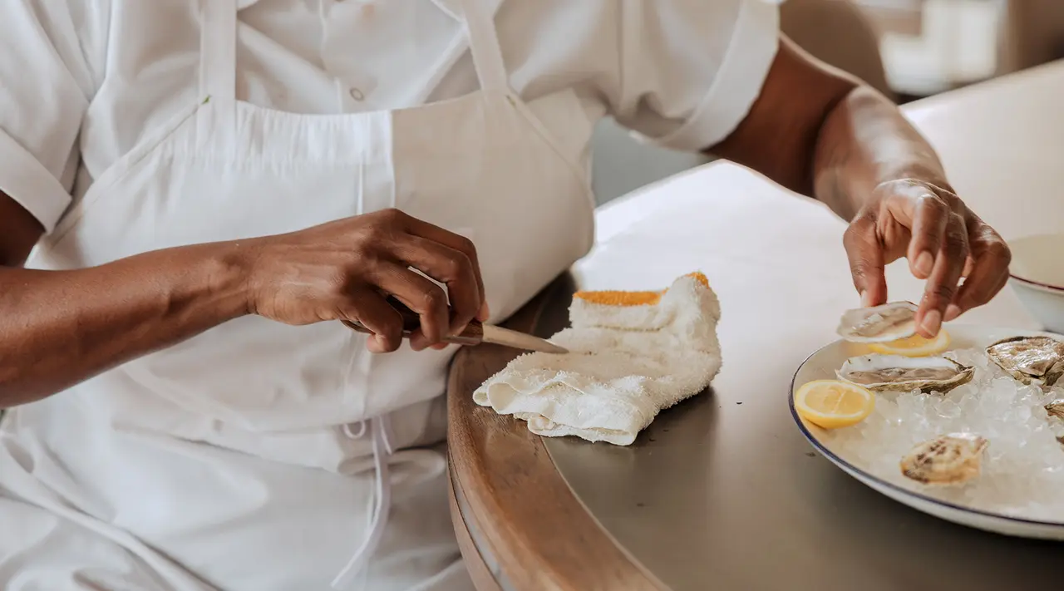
Query: How far away from the viewer does the lemon slice at pixel (914, 345) sit?
Result: 100 cm
Query: Say the depth of the oyster at pixel (904, 373).
Result: 97 cm
Query: Could you estimate how far the folded towel at pixel (614, 364) is from the camera?
Result: 105 cm
Query: At what distance from the camera does point (608, 472) appear?
Result: 93 cm
Query: please estimate depth for point (551, 410)
Result: 98 cm
Query: Give the depth of point (705, 352) relative to the camera.
Result: 104 cm
